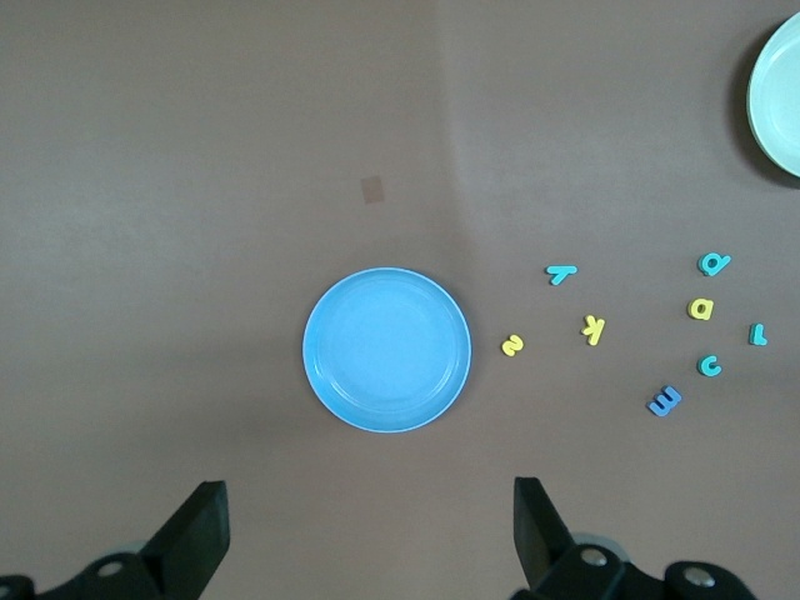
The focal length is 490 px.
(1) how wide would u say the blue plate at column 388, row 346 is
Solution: approximately 198 mm
